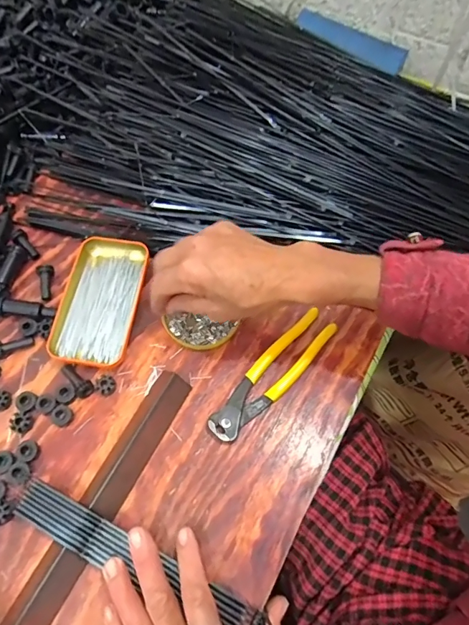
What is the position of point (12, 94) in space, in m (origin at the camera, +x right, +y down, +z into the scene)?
(-0.282, -0.277, 0.547)

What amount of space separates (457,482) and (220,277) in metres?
0.930

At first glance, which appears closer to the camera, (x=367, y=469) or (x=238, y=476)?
(x=238, y=476)

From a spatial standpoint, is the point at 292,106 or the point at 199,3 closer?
the point at 292,106

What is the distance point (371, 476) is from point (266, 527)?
21.3cm

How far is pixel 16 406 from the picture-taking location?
41.4cm

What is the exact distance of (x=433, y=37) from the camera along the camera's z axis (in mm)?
588

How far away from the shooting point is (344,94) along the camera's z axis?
550 millimetres

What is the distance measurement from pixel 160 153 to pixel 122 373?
0.855ft

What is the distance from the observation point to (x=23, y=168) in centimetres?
53.5

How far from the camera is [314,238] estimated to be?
48.3 centimetres

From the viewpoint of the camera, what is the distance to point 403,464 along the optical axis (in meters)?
1.069

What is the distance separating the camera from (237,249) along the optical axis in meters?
0.361

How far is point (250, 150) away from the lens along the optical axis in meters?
0.517

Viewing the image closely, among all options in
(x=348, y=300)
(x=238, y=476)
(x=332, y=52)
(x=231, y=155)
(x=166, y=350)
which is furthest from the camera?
(x=332, y=52)

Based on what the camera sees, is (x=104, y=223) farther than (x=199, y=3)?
No

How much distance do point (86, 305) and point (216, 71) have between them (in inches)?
12.94

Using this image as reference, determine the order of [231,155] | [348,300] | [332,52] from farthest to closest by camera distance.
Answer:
[332,52] > [231,155] > [348,300]

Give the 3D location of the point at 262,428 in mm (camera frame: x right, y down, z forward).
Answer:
(27, 110, 409)

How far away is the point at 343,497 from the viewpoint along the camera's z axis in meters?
0.511

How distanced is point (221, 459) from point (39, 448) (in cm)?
16.9

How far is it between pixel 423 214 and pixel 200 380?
1.075 feet

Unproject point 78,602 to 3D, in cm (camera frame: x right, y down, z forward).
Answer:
(-12.5, 23.3, 34.5)
